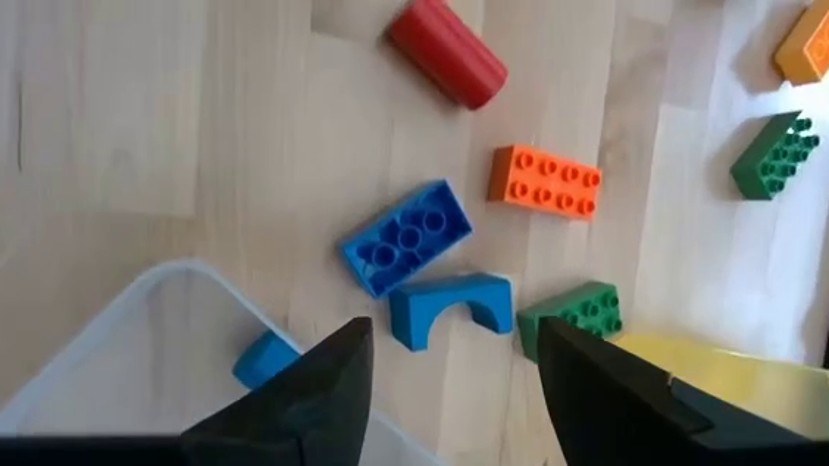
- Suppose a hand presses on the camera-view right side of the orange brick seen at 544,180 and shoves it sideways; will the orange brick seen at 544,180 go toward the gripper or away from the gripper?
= toward the gripper
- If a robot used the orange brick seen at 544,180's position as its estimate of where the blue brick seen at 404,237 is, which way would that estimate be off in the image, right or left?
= right
